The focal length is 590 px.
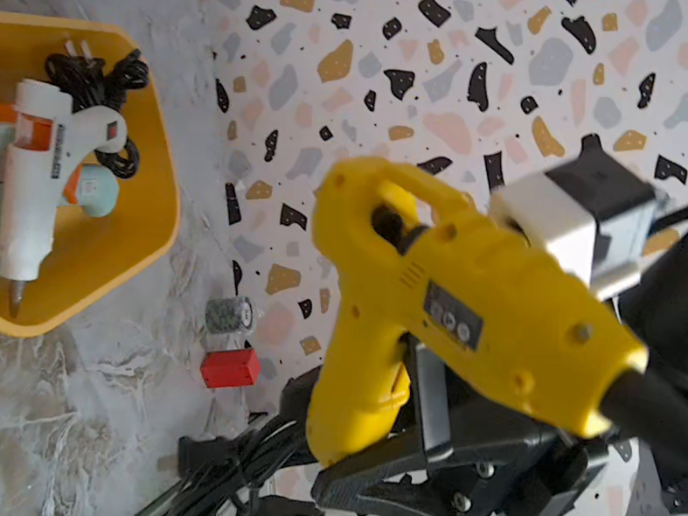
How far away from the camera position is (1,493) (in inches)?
14.55

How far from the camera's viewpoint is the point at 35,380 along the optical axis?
0.409 m

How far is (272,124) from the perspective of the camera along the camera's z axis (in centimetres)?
83.8

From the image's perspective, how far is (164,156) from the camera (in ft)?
1.624

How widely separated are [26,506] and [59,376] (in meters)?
0.085

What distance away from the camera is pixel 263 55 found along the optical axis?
0.838 meters

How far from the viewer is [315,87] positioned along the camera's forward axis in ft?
2.714

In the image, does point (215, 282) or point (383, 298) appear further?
point (215, 282)

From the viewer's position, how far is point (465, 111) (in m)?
0.797

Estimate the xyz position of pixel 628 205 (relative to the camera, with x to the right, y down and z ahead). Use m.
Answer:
(0.088, -0.015, 0.183)

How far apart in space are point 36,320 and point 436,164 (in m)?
0.581

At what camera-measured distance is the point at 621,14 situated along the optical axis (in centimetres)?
76.0

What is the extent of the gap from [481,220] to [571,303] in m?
0.034

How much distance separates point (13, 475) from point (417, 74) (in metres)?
0.643

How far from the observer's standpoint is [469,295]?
0.156 m

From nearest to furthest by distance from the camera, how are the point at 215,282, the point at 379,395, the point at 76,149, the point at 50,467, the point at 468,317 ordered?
the point at 468,317 < the point at 379,395 < the point at 76,149 < the point at 50,467 < the point at 215,282

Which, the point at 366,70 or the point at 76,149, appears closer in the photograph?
the point at 76,149

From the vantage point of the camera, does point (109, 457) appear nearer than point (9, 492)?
No

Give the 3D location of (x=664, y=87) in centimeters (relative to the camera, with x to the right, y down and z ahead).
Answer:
(40.8, -20.2, 75.7)

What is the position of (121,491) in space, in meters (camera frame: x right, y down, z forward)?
(-0.188, 0.184, 0.492)

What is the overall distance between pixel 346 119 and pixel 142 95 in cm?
38.3

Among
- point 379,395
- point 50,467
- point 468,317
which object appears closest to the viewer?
point 468,317

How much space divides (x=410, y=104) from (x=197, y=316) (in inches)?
15.43
